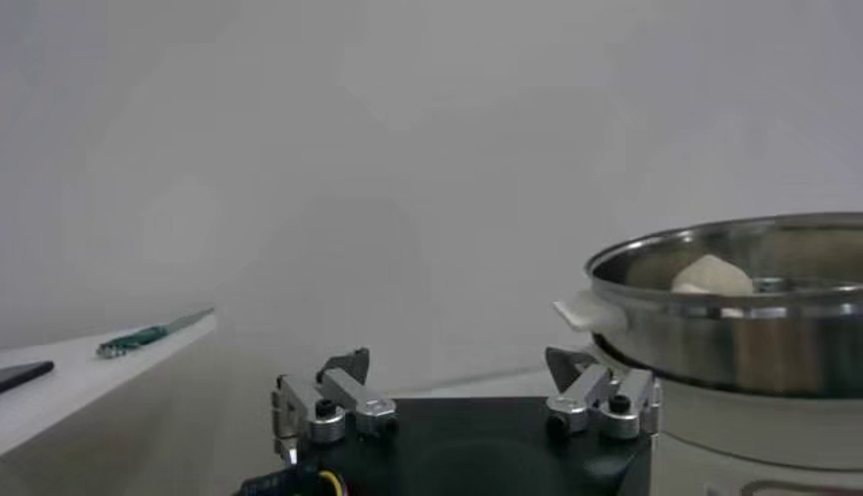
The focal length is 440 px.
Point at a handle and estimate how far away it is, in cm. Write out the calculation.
Location: (588, 314)
Opposite edges: (556, 311), (622, 311)
Apparent size = 622 - 556 = 66 px
Physical size ≈ 6.0 cm
Distance = focal length * physical size / apparent size = 440 * 6.0 / 66 = 40.0 cm
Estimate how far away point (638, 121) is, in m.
0.684
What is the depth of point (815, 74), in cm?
67.4
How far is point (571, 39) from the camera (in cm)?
65.9
